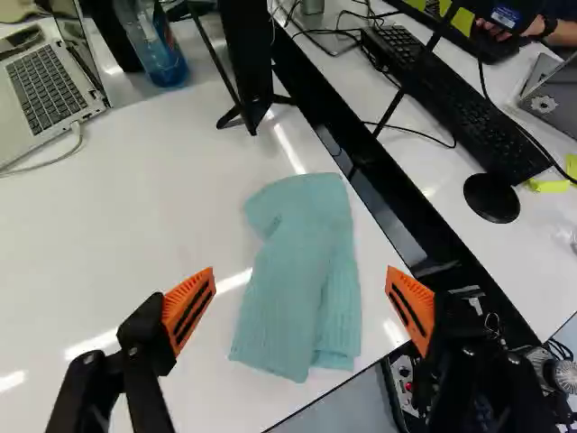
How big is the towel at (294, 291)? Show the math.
Actual size ≈ 24.9 cm
Edges: (294, 177), (294, 380)
Size in the image = 380 - 177 = 203 px
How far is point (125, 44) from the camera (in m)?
0.390
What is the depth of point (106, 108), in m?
0.388
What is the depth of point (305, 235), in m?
0.280
